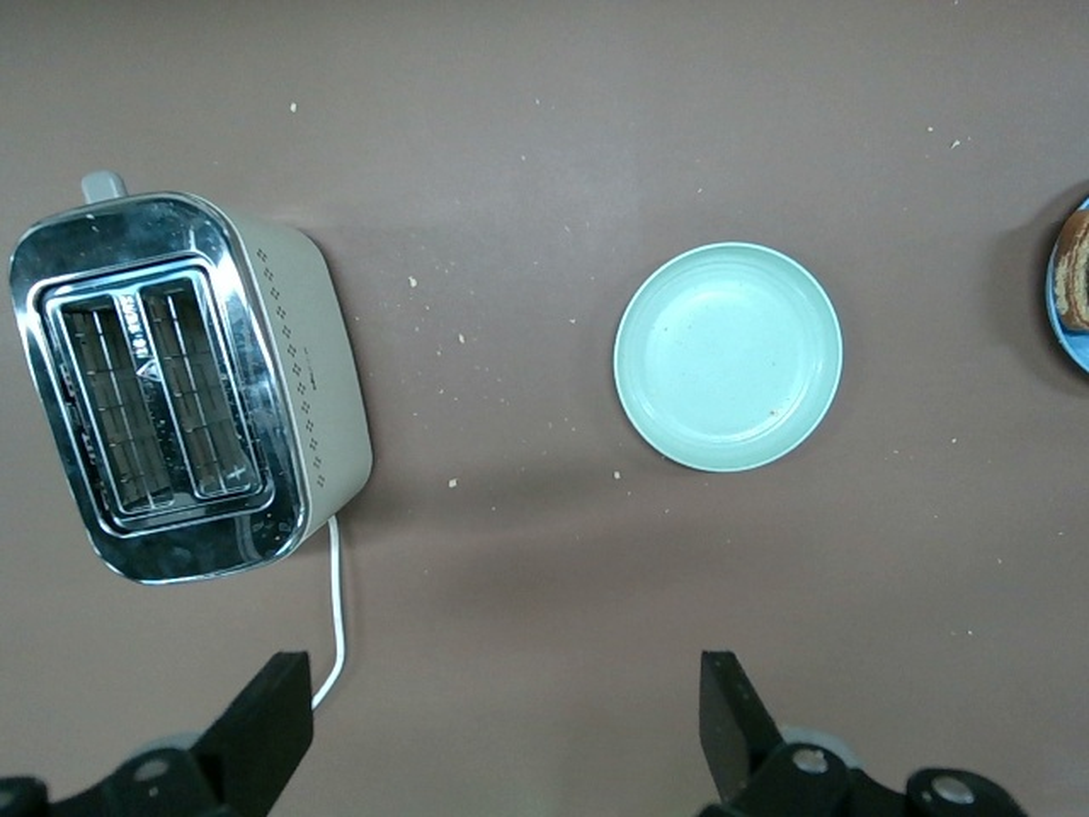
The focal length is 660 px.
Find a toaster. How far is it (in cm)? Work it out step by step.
Location: (182, 332)
Endpoints: (141, 195), (252, 565)
Apparent span = √((252 - 141)² + (565 - 195)²) = 386 px
Actual span ≈ 24.1 cm
Distance = focal length × actual span / apparent span = 660 × 24.1 / 386 = 41.2 cm
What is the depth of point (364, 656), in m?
0.637
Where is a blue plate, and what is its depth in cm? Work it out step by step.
Location: (727, 358)
Endpoints: (615, 357), (841, 357)
Apparent span = 841 - 615 = 226 px
Actual span ≈ 19.7 cm
Distance = focal length × actual span / apparent span = 660 × 19.7 / 226 = 57.5 cm
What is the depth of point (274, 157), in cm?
56.8
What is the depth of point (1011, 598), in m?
0.626
